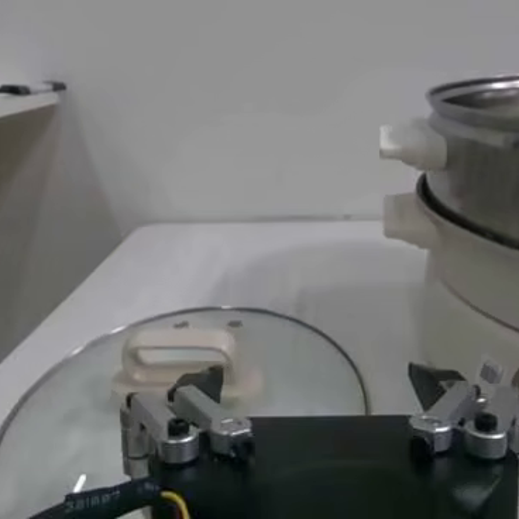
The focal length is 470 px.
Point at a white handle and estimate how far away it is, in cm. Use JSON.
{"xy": [412, 144], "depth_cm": 31.7}
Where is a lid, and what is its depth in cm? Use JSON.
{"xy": [55, 449], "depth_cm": 34.3}
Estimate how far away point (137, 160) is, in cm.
71.0
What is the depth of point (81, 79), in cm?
66.4
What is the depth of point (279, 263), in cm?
60.2
